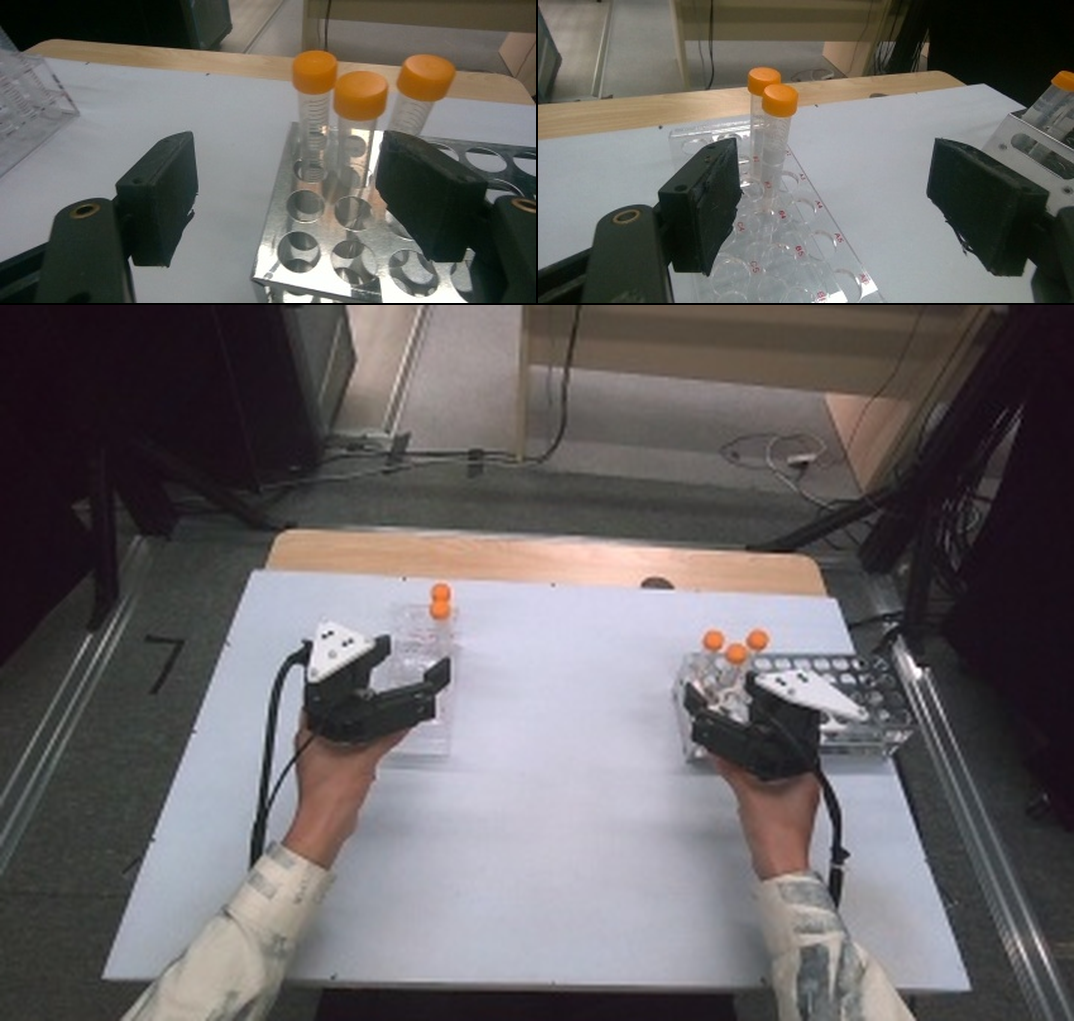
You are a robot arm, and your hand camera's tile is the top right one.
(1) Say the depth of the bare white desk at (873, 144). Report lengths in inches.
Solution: 13.4 inches.
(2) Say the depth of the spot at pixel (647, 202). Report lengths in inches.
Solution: 9.0 inches.
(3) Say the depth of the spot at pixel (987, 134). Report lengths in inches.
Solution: 16.0 inches.
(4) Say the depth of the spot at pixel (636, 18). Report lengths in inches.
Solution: 91.2 inches.
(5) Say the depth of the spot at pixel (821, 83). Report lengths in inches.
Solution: 19.2 inches.
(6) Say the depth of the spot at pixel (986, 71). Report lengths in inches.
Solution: 44.2 inches.
